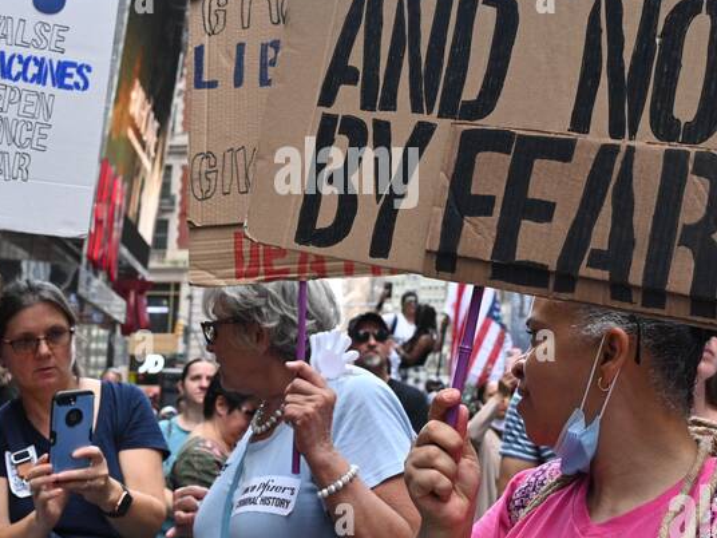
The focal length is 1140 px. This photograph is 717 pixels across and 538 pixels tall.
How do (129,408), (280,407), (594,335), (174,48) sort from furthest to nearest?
(174,48) > (129,408) > (280,407) > (594,335)

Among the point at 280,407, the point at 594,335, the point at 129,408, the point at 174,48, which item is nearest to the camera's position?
the point at 594,335

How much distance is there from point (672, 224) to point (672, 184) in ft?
0.23

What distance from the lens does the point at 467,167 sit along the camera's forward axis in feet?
6.83

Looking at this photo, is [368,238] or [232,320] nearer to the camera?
[368,238]

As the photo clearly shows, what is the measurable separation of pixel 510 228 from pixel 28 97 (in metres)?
2.34

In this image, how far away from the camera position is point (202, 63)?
3.42 metres

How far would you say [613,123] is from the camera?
1986mm

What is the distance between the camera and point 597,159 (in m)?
1.99

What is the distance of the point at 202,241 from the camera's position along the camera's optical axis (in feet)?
10.5

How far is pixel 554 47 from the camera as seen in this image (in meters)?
2.05

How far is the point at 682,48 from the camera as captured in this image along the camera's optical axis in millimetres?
1959

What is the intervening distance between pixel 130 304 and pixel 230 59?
2317cm

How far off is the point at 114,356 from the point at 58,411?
33519mm

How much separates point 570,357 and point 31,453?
2056mm

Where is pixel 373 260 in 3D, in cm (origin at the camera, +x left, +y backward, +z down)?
(-3, -213, -2)

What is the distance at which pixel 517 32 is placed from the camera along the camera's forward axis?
2.09 meters

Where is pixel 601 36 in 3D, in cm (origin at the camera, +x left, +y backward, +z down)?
(-43, -202, -41)

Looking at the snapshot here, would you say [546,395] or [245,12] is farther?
[245,12]

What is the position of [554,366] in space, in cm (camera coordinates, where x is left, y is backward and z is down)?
(-35, -205, 17)

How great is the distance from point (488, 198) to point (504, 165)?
68 mm

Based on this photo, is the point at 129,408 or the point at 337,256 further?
the point at 129,408

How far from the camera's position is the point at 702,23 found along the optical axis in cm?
195
